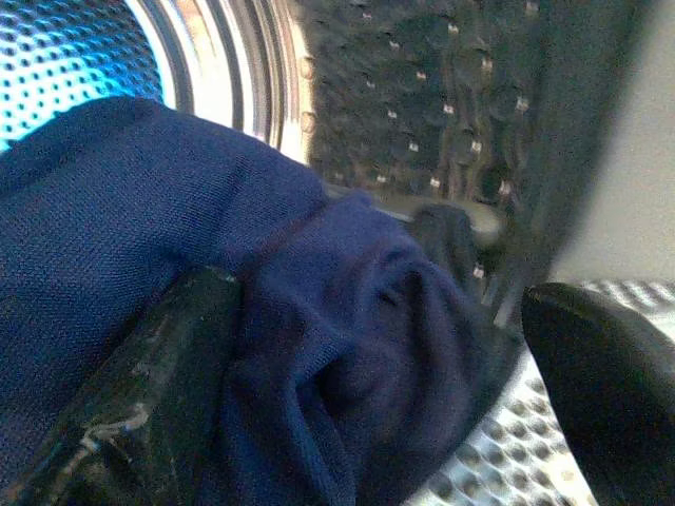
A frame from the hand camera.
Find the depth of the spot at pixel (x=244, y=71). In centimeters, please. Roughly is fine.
49 cm

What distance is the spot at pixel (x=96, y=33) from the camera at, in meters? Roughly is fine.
0.43 m

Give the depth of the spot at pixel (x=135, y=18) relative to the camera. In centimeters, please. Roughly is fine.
44 cm

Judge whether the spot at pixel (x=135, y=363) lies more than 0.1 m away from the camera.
No

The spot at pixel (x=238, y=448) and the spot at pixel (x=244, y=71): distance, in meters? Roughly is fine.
0.48 m

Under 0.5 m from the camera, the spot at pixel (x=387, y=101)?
Yes

